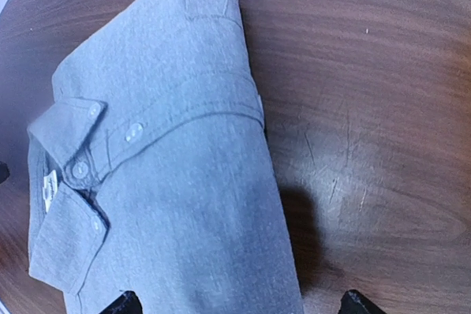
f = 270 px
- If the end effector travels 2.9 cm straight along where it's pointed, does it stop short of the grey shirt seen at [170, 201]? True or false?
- True.
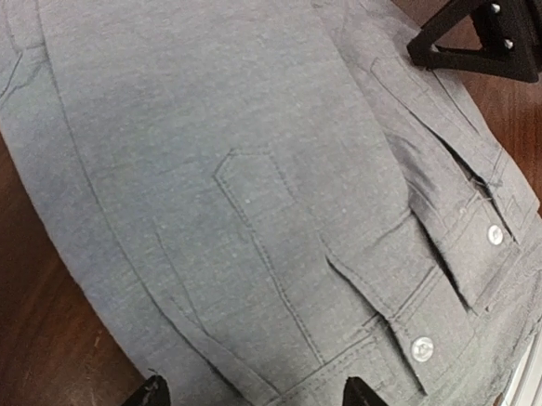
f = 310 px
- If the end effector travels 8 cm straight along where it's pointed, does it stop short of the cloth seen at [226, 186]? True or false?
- False.
